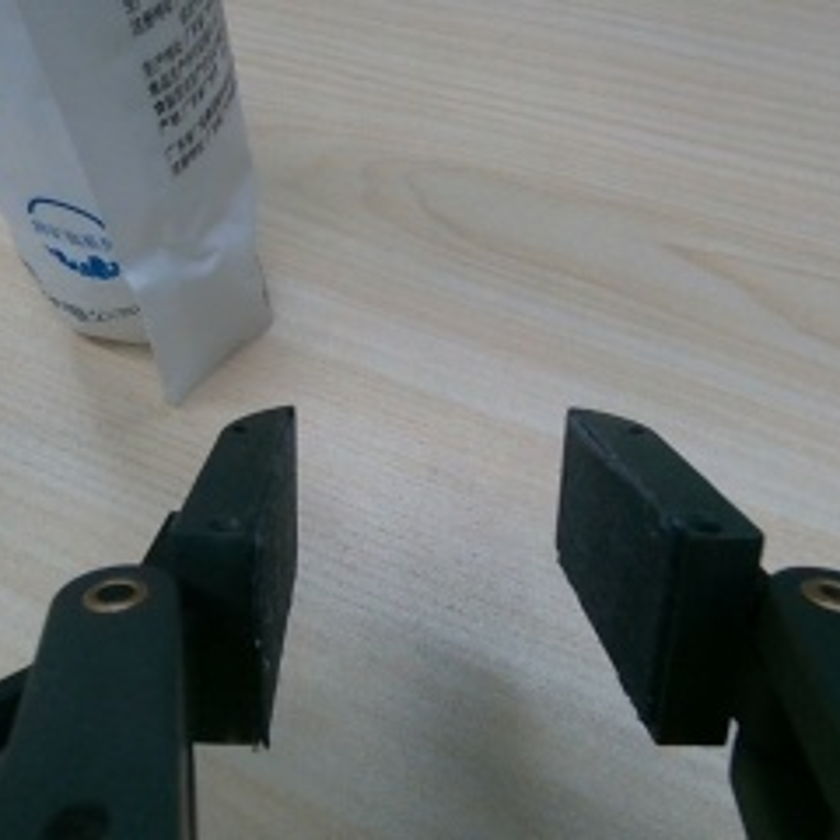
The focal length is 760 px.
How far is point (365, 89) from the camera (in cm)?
23.4
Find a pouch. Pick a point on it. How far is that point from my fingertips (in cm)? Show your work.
Where the fingertips would meet: at (426, 464), depth ≈ 11.2 cm
Pouch: at (124, 159), depth ≈ 11.4 cm
Forward = object depth - fingertip depth = 11.4 - 11.2 = 0.2 cm
Right of the fingertips ≈ -4.5 cm
Down from the fingertips ≈ -4.6 cm
Straight-line distance = sqrt(forward^2 + right^2 + down^2) = sqrt(0.2^2 + (-4.5)^2 + (-4.6)^2) = 6.4 cm
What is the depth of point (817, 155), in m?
0.210
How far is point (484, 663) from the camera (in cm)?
12.5
